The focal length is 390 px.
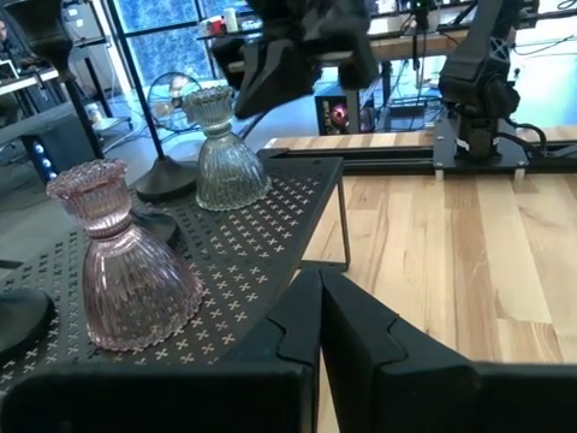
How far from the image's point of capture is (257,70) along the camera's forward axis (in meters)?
0.38

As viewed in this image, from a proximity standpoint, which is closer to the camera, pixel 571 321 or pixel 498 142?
pixel 571 321

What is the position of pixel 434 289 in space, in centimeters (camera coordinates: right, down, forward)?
(15.3, 7.6, 40.7)

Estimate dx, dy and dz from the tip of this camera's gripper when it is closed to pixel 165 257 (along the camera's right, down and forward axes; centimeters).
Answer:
(-8.0, 0.4, 11.3)

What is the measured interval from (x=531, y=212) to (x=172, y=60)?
5.02m

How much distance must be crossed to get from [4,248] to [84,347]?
9.115 ft

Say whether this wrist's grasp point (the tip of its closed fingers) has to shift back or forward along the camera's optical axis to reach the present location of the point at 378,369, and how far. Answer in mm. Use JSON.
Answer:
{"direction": "back", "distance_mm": 51}

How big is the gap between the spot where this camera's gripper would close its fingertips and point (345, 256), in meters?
0.34

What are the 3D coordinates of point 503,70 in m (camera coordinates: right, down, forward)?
(0.291, -0.198, 0.528)

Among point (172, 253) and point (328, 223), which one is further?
point (328, 223)

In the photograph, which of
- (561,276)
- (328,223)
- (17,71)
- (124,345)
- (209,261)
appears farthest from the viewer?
(17,71)

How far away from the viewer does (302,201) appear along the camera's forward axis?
1.068 ft

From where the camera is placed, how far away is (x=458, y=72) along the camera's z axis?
21.07 inches

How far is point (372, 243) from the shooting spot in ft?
1.62

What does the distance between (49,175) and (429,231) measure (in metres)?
3.35

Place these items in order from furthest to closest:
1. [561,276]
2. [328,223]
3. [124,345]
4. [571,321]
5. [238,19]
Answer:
[238,19] > [328,223] > [561,276] > [571,321] > [124,345]

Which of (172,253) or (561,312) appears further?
(561,312)

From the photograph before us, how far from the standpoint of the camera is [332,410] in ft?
1.02

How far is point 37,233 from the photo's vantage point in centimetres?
253.9

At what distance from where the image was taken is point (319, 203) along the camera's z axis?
319mm

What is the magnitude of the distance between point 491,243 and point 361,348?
0.45 meters

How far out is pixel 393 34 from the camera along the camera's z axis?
1.76 meters

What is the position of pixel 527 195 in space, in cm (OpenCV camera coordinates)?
(32.4, -2.9, 52.8)

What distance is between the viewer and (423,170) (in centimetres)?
62.3

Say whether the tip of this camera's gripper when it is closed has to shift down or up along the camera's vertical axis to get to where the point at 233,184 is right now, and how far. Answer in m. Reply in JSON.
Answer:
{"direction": "up", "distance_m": 0.047}

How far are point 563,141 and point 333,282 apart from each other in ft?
2.17

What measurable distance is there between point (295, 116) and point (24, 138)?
2.29m
